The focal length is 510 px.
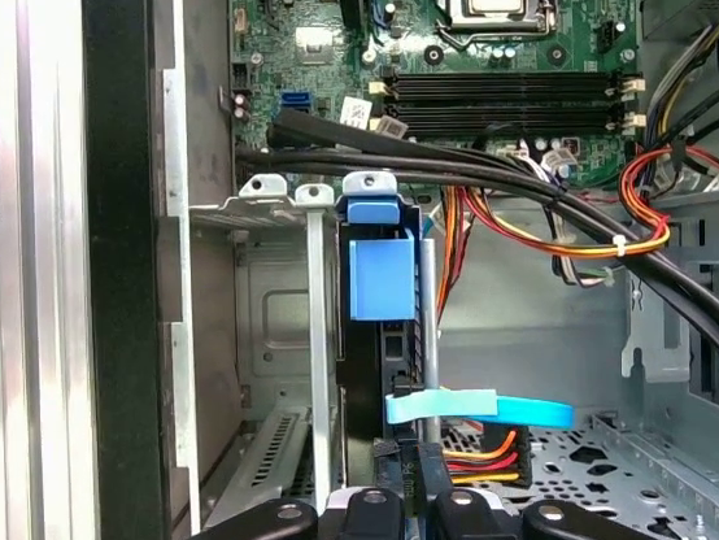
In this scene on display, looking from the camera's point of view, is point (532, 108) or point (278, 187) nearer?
point (278, 187)

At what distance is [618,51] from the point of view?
0.30m

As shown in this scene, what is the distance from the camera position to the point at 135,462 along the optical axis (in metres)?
0.15

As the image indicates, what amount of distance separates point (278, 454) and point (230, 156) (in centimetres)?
16.5

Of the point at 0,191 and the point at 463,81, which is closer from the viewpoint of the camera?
the point at 463,81

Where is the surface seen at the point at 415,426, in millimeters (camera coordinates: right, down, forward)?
(19, 53, 174)

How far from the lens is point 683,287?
0.707ft

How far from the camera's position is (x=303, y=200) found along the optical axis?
164 millimetres

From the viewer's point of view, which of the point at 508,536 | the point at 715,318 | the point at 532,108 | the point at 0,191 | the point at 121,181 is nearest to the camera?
the point at 508,536

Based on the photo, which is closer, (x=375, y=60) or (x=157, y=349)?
(x=157, y=349)

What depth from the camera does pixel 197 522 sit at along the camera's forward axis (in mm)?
159

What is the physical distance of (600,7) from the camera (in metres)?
0.30

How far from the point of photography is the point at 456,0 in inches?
11.62

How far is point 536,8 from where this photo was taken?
0.30m

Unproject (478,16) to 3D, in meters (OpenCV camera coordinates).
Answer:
(0.070, -0.150, 0.296)

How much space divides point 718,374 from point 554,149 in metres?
0.17

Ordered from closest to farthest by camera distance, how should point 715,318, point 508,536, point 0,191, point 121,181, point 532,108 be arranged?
point 508,536 → point 121,181 → point 715,318 → point 532,108 → point 0,191

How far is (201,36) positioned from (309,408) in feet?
0.70

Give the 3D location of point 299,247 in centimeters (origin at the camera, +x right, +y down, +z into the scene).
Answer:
(-3.7, -1.4, 31.8)

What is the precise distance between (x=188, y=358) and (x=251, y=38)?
0.716 feet

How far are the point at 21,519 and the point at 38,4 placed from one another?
32.2 cm

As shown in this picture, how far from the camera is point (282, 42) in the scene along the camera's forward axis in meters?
0.30

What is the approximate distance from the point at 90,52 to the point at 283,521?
13.5 centimetres
